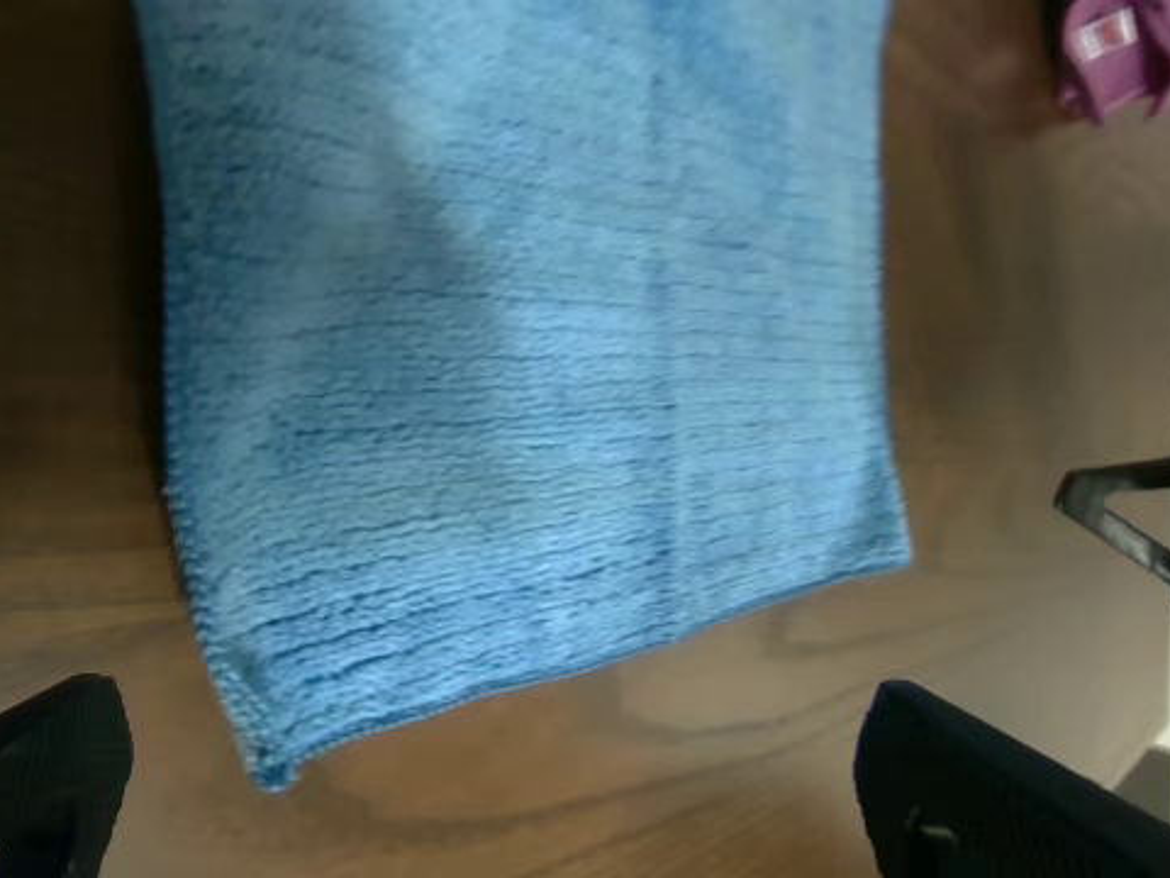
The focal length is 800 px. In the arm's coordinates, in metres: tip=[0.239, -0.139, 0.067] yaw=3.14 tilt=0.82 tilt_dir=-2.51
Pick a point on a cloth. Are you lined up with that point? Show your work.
Cloth: pixel (532, 447)
Where the gripper would land if it went straight down: (234, 616)
Gap right in the image ~ 0.083 m
Gap up in the image ~ 0.031 m
Image right, in the arm's axes = (cos(yaw), sin(yaw)) = (cos(3.14), sin(3.14)) = (-1.000, 0.002)
Image up, in the arm's axes = (-sin(yaw), cos(yaw)) = (-0.002, -1.000)
Move = gap right * image right + gap up * image up = 0.083 * (-1.000, 0.002) + 0.031 * (-0.002, -1.000) = (-0.083, -0.031) m
Target = tip + move = (0.239, -0.139) + (-0.083, -0.031) = (0.156, -0.170) m
Distance to move = sqrt((-0.083)**2 + (-0.031)**2) = 0.089 m
Lined up (within 0.02 m)? 0.089 >= 0.02, so no
